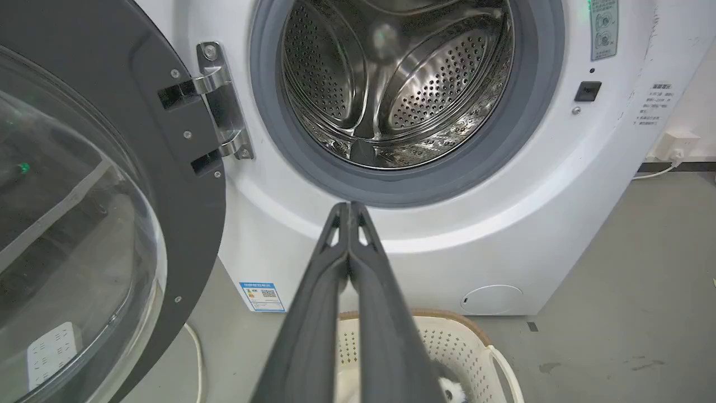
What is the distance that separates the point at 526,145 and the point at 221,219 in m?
0.39

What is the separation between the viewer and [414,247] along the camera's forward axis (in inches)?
17.46

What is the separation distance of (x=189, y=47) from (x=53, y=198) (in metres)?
0.19

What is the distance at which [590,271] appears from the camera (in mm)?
650

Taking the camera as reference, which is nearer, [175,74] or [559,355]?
[175,74]

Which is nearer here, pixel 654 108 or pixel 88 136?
pixel 88 136

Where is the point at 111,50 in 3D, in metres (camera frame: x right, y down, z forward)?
(-0.189, -0.114, 0.206)

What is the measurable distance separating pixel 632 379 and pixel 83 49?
89.0 cm

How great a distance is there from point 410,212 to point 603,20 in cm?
30.3

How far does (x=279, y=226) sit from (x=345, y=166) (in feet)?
0.47

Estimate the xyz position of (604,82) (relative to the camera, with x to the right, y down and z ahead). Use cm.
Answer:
(27.4, -12.3, 28.4)

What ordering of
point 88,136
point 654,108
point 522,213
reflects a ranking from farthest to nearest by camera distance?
point 522,213 > point 654,108 > point 88,136

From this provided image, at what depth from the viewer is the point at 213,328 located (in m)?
0.61

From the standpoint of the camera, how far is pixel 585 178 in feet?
1.10

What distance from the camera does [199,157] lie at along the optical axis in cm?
29.3

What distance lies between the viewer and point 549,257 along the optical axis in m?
0.43

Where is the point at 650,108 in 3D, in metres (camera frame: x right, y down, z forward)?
(0.324, -0.094, 0.278)

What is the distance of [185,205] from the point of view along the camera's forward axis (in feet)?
0.97

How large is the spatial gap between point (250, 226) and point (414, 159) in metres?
0.29

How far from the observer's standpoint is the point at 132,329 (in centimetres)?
22.4

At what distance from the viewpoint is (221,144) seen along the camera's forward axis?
0.32 meters

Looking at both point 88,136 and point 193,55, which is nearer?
point 88,136

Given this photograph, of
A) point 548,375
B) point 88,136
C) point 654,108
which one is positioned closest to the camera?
point 88,136
